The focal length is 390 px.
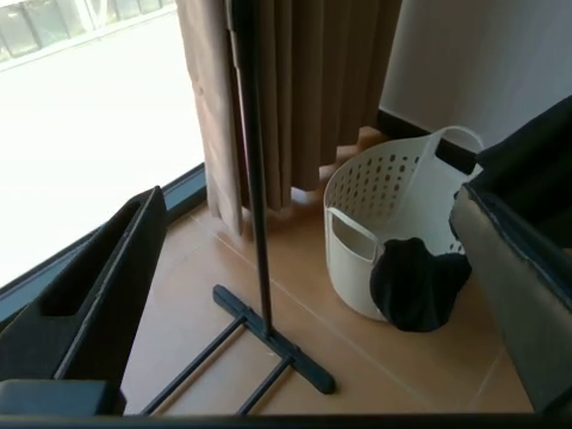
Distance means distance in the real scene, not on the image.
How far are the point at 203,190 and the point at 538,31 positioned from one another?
1.12 m

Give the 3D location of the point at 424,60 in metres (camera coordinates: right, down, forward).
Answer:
(0.493, -0.549, 1.383)

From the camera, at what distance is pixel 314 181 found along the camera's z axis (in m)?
1.35

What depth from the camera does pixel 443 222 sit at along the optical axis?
44.94 inches

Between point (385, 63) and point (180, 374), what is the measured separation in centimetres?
123.7

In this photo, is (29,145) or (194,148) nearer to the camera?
(29,145)

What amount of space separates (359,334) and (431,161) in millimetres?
516

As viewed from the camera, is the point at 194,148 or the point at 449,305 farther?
the point at 194,148

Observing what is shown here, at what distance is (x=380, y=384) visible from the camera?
96.9 centimetres

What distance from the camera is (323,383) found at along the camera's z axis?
949 millimetres

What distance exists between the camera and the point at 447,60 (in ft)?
4.36

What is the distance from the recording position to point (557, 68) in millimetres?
1117

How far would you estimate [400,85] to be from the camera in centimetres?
150.4

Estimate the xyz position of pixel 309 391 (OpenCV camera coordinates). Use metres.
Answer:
(0.057, 0.436, 0.956)

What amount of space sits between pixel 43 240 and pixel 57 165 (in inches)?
9.96

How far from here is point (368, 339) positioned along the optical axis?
3.443 ft

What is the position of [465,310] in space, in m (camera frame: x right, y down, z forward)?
(0.511, 0.274, 1.107)

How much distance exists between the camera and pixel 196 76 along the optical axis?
915mm

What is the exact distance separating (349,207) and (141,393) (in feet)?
2.45

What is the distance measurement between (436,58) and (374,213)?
607 millimetres
